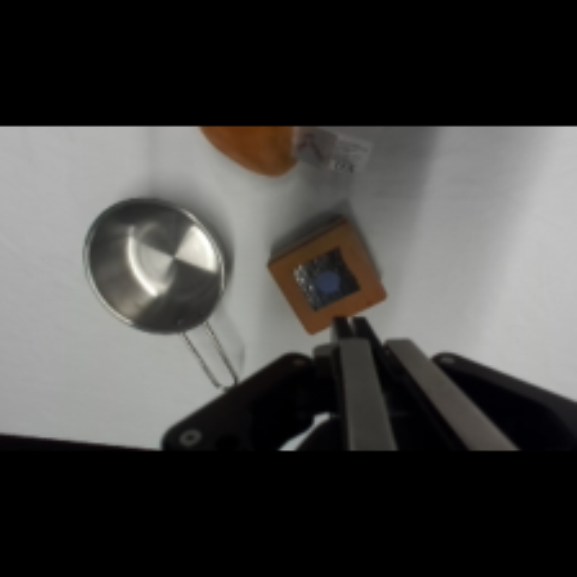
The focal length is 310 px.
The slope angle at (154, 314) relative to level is 71 deg.
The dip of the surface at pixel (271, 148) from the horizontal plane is 34 deg.
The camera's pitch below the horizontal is 71 deg.
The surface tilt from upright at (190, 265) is 89 deg.
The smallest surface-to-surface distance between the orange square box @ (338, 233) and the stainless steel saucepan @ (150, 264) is 0.04m.
